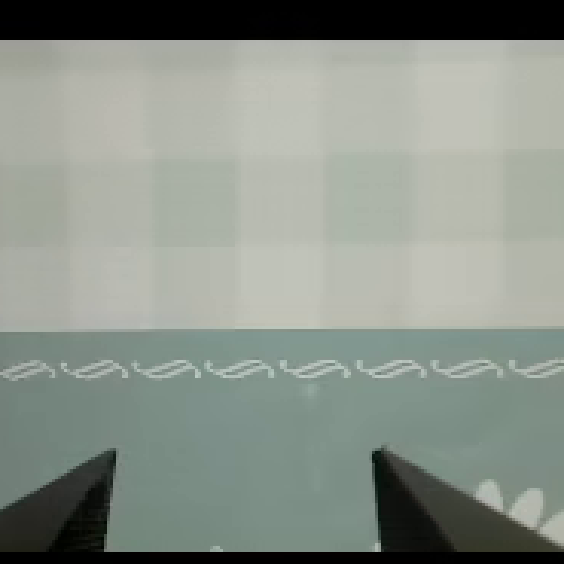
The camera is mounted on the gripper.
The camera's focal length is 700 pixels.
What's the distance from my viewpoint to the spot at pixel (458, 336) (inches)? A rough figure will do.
Depth: 13 in.
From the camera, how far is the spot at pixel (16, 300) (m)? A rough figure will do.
0.34 m or so.
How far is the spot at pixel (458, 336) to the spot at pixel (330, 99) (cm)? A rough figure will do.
Just about 12 cm.
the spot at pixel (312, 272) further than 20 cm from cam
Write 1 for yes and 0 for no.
1
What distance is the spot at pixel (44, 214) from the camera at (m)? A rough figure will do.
The depth is 0.33 m.
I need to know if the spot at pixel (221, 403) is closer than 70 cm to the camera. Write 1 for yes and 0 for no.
1
